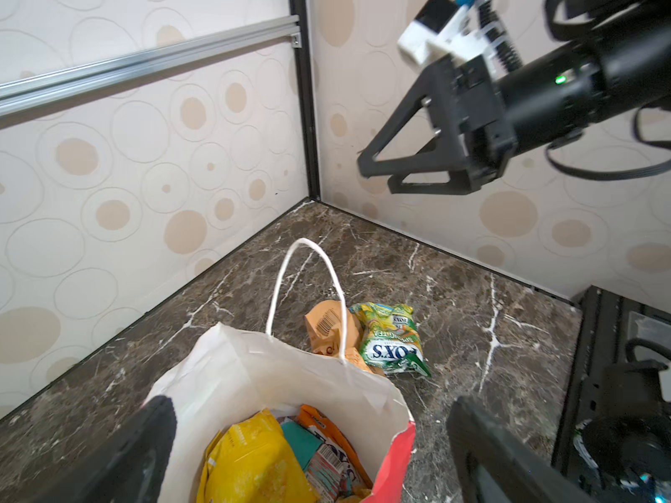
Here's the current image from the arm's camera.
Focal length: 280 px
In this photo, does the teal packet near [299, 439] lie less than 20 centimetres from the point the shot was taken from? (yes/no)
no
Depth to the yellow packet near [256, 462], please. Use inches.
approx. 12.1 inches
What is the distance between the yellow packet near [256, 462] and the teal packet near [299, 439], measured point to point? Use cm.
approx. 7.5 centimetres
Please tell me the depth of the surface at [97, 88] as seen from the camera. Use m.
approx. 0.429 metres
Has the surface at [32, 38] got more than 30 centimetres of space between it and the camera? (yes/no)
yes
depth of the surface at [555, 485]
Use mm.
approx. 65 millimetres
